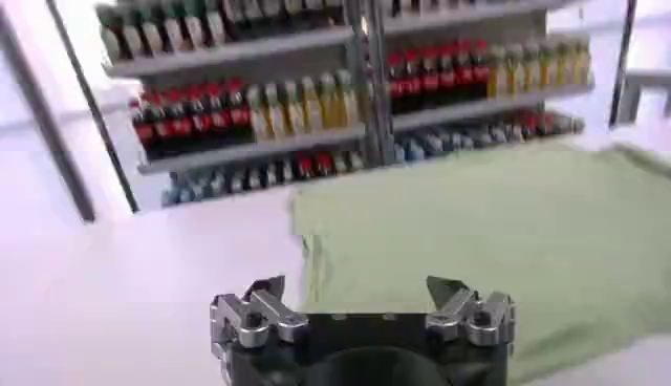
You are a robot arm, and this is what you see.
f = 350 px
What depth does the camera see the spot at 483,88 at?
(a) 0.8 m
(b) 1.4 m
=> (b)
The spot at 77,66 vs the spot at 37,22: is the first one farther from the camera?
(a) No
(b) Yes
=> (a)
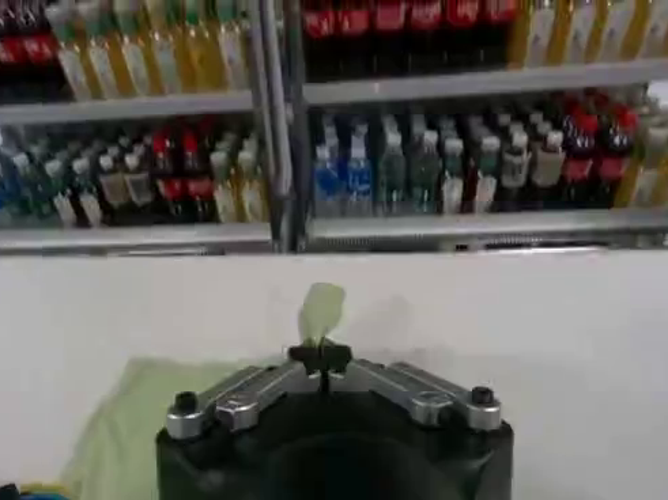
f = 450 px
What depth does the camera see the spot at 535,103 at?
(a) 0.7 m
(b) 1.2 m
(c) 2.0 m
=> (b)
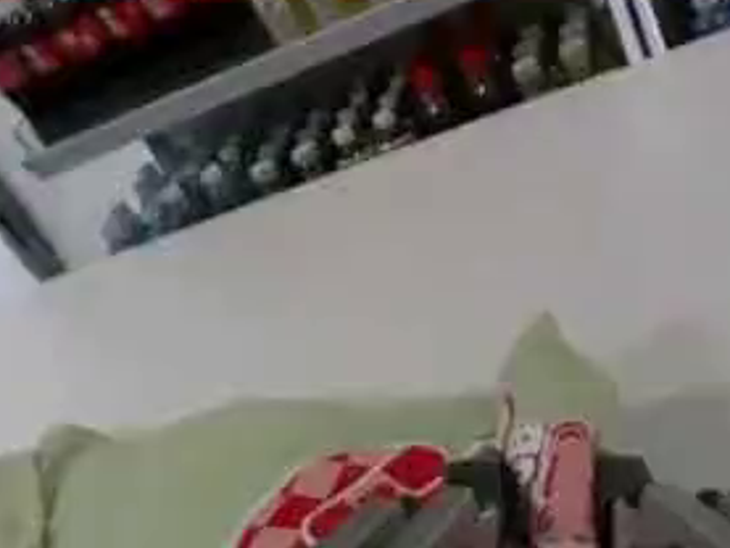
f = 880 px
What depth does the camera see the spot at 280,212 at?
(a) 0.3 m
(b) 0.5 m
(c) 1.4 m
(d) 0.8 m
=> (b)
